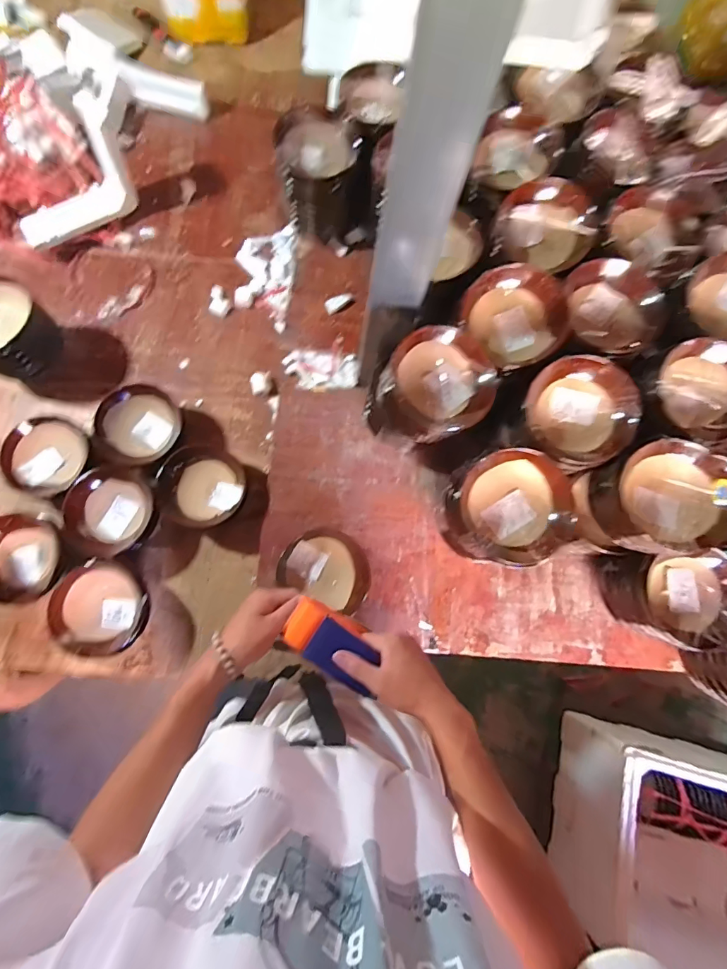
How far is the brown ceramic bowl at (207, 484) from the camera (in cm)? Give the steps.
Endpoints: (157, 489), (247, 489)
Physical size: about 17.9 cm
Apparent size = 247 - 157 = 90 px
Focal length: about 430 px
Depth = focal length * physical size / apparent size = 430 * 17.9 / 90 = 85.5 cm
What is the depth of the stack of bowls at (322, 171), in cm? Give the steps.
Endpoints: (319, 110), (312, 239)
Physical size: about 27.6 cm
Apparent size = sqrt((319 - 312)^2 + (239 - 110)^2) = 129 px
Depth = focal length * physical size / apparent size = 430 * 27.6 / 129 = 92.0 cm
